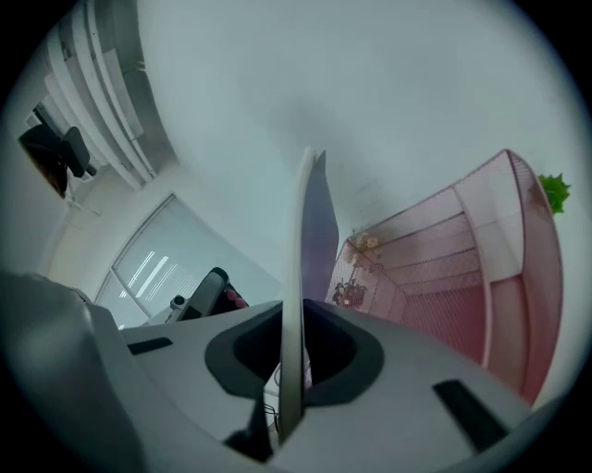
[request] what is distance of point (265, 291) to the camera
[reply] 124.9 cm
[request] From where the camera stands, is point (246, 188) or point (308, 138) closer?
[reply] Point (308, 138)
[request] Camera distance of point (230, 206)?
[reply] 123.8 cm
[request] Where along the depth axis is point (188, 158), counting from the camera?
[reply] 98.4 cm
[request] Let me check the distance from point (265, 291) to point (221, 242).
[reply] 62.5 cm
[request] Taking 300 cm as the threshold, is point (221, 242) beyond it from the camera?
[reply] No
